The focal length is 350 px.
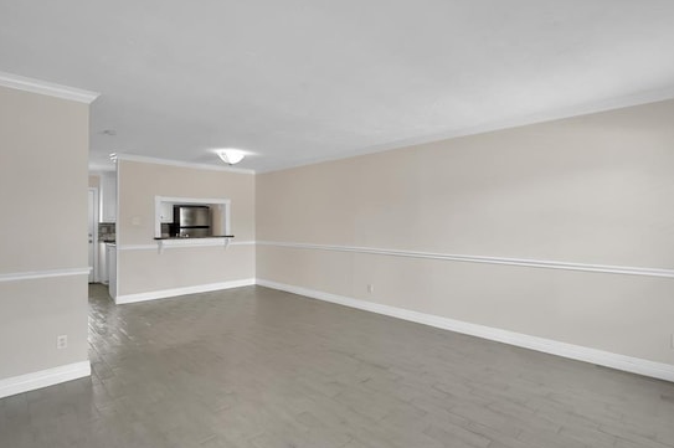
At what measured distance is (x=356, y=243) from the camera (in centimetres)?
577

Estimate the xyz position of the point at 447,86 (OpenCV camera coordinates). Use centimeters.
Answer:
(94, -117, 296)

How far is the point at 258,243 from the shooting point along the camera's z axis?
25.8ft

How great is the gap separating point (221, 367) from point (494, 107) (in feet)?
12.1

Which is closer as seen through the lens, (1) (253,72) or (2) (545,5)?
(2) (545,5)

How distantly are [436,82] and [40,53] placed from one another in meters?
2.85

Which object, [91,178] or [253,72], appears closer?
[253,72]

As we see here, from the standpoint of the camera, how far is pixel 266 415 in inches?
102

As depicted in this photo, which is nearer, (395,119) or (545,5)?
(545,5)

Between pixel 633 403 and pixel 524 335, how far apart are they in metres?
1.25

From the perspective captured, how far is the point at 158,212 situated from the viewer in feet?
21.4

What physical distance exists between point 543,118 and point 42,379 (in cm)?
526

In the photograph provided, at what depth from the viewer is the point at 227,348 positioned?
3956 mm

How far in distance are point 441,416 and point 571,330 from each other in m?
1.93

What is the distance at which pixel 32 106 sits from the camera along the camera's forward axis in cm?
306

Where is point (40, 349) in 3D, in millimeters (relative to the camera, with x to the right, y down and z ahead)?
(-2459, 1042, 3099)

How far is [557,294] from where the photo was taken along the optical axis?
360cm

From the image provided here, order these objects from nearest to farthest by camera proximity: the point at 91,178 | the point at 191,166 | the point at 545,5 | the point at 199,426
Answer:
1. the point at 545,5
2. the point at 199,426
3. the point at 191,166
4. the point at 91,178

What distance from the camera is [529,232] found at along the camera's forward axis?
3.82m

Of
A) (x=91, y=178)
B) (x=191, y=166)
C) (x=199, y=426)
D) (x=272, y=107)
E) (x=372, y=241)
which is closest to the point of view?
(x=199, y=426)

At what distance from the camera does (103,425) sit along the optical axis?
8.26ft

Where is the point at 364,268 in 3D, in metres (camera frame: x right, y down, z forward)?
(0.45, 0.71, 5.64)

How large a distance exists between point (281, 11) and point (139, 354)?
359 cm
